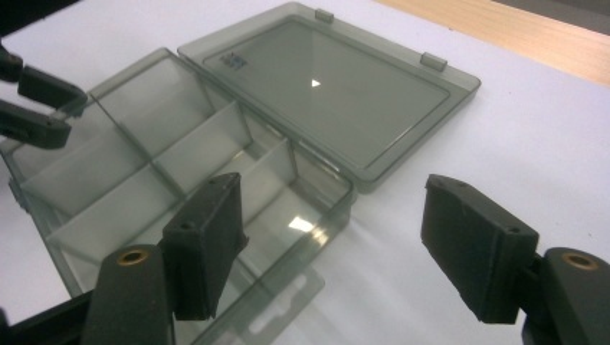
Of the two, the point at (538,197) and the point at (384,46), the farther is the point at (384,46).
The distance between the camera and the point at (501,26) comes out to 12 in.
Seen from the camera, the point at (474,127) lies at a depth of 9 in.
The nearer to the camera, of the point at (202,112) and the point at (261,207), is the point at (261,207).
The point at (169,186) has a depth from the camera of 8 in.
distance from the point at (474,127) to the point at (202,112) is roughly 8 in
